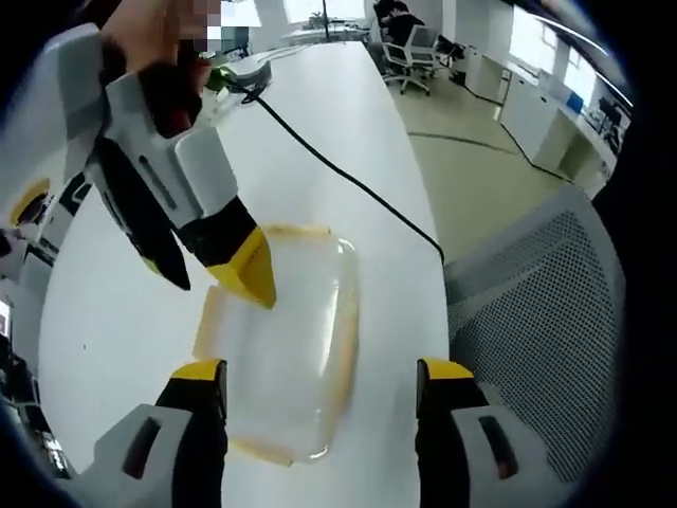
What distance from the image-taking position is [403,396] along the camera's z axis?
17.3cm

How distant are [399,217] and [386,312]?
11.7 cm

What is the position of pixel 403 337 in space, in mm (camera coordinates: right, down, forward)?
(70, 78, 200)

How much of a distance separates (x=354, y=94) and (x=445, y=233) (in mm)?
952

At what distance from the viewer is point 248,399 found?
0.595 ft

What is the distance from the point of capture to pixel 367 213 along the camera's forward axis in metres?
0.269

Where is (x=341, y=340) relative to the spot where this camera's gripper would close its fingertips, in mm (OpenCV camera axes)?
(12, 29, 80)

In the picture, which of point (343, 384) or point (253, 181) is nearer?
point (343, 384)

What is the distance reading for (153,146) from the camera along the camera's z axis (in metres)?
0.044

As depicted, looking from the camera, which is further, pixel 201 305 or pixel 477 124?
pixel 477 124

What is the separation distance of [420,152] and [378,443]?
1.738 metres

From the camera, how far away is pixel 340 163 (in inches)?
12.46

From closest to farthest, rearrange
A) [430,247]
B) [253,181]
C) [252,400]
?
[252,400] → [430,247] → [253,181]

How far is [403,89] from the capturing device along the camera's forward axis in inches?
79.72

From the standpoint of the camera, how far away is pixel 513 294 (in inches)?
5.98

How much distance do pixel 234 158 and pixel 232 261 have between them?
1.197 feet

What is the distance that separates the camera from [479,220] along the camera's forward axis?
1.167 m

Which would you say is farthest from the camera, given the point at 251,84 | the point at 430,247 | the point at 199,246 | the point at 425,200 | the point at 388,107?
the point at 251,84

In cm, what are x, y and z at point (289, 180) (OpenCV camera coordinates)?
(-6.1, -11.1, 31.0)

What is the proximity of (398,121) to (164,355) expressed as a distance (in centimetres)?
54.5

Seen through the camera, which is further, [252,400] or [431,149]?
[431,149]

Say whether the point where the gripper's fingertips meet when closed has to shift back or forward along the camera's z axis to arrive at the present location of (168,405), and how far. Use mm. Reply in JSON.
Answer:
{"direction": "back", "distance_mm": 71}

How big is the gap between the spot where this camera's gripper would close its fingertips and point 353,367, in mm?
89

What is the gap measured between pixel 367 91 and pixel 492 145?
1.908 m

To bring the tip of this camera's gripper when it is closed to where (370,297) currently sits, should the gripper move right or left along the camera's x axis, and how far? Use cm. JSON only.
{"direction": "right", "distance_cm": 4.2}

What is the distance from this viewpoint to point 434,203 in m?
1.240

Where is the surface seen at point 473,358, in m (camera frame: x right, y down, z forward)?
(0.151, 0.107, 0.185)
